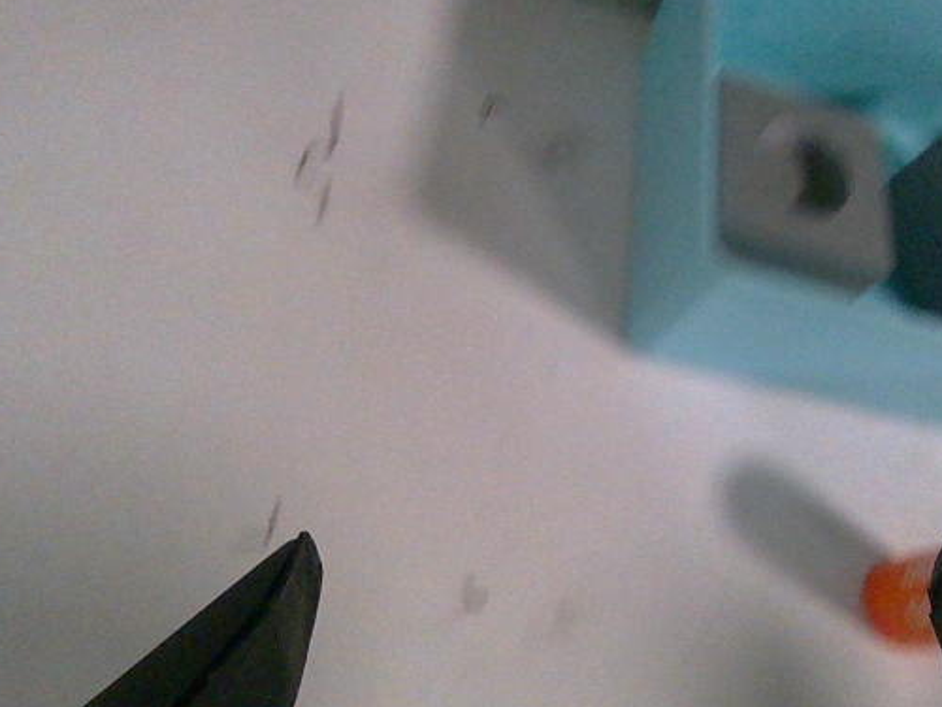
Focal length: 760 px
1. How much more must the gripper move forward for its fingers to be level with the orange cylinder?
The orange cylinder is 7.6in ahead.
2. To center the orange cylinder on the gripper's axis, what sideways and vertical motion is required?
Translate 6.5in to the right and 8.1in down.
